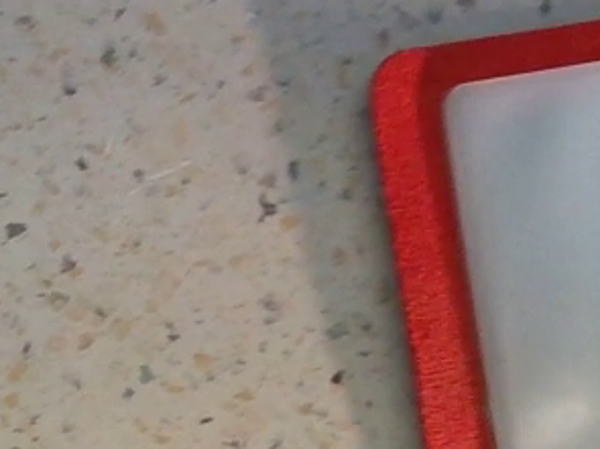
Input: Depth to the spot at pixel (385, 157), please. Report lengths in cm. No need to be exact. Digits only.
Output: 11
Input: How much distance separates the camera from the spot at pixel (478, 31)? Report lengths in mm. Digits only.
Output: 116
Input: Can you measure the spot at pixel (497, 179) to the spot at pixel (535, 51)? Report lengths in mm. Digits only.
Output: 19
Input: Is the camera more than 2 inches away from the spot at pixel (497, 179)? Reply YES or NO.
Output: YES
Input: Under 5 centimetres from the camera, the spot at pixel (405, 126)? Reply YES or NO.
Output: NO
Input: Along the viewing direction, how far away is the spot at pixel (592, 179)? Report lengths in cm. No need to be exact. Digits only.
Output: 12
